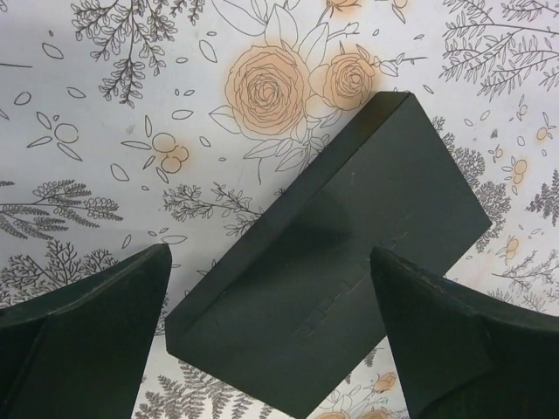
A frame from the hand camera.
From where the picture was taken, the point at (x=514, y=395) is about 6.4 cm away.
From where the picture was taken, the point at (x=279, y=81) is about 15.4 cm away.
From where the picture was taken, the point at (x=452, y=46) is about 17.6 cm away.
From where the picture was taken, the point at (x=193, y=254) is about 16.8 cm away.
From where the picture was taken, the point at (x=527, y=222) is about 24.2 cm away.
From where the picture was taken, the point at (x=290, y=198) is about 16.3 cm away.
